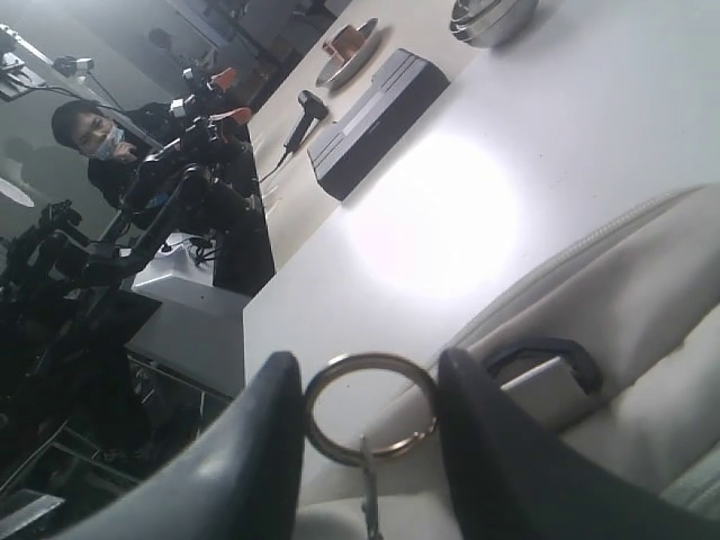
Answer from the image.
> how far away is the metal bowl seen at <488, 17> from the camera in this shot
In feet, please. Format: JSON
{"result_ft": 2.6}
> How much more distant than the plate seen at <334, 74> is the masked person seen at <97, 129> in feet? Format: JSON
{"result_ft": 2.7}
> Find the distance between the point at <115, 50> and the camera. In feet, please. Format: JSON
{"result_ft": 11.0}
